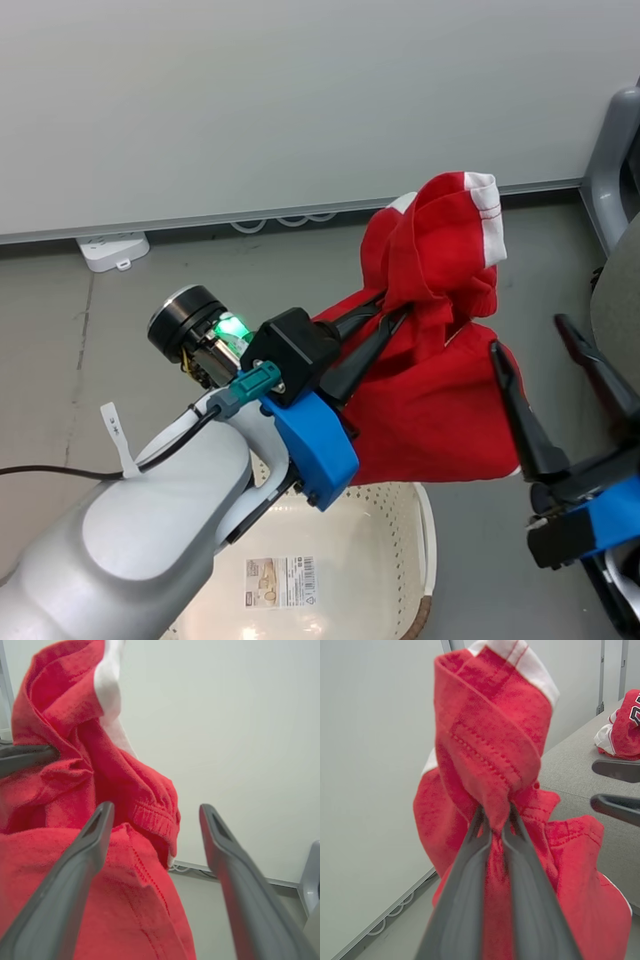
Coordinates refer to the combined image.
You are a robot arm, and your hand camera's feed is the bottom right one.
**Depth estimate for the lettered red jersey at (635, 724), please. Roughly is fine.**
373 mm

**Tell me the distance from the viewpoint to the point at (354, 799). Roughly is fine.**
530 mm

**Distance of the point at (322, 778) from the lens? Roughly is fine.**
477 mm

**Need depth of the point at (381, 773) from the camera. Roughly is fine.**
556 mm

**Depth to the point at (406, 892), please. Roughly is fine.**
697 mm

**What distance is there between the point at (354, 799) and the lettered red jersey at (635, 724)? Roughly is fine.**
617 mm

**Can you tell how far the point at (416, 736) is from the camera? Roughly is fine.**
592 mm

